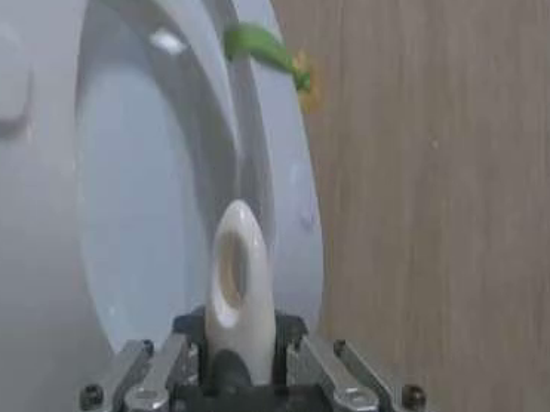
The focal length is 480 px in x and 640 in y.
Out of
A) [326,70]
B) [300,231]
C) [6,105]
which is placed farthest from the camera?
[326,70]

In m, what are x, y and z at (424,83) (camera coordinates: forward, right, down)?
(0.799, 0.235, -0.148)

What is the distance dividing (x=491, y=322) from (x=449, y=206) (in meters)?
0.133

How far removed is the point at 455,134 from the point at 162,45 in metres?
0.484

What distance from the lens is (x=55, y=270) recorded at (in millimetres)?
258

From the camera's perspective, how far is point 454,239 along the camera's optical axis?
2.428ft

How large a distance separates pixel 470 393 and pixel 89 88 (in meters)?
0.585

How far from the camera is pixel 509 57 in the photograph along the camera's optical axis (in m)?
0.736

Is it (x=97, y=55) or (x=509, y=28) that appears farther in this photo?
(x=509, y=28)

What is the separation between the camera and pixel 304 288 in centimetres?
46.8

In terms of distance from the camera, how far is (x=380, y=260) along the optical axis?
79.7 cm

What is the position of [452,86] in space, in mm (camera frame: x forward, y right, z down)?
(774, 270, -139)

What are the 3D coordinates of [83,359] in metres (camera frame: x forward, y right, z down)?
(0.280, -0.115, 0.069)

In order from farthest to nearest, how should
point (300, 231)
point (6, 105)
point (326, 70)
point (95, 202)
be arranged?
point (326, 70), point (300, 231), point (95, 202), point (6, 105)

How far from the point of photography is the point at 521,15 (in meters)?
0.734

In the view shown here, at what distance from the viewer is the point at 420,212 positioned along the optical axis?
773 mm

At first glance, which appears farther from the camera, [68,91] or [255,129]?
[255,129]

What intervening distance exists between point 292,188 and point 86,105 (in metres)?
0.198

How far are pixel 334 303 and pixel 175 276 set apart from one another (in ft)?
1.371

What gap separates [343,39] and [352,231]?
270mm

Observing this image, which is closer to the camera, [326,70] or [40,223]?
[40,223]

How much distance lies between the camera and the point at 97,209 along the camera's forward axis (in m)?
0.396

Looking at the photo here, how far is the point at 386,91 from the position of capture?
83.3cm
